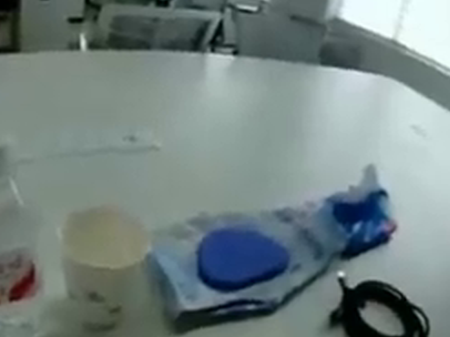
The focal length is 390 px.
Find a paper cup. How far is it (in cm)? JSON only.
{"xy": [102, 241], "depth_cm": 29.7}
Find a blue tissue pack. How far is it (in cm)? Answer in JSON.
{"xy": [232, 265], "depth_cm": 37.1}
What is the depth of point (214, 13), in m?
1.197
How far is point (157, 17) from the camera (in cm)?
111.7
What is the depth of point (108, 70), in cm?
81.3
